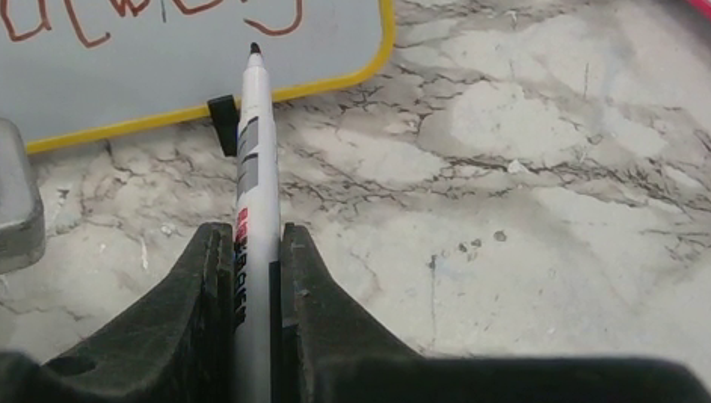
From the viewpoint of this photo, the point at <151, 171> is 33.6 centimetres away.
The nearer to the camera, of the point at <198, 278> and the point at <29, 240>, is the point at <198, 278>.
From the marker at <249, 166> to the point at <506, 112> it is 22.1 centimetres.
Straight-line distance, the point at <305, 328> to the point at <198, 278>: 2.7 centimetres.
A straight line from the point at <510, 91> to the point at <151, 171> would be 19.4 centimetres long.
From the look of it, the marker at <249, 166> is 15.7 centimetres from the camera.
The z-distance from the camera to the point at <506, 112> is 34.8 centimetres.
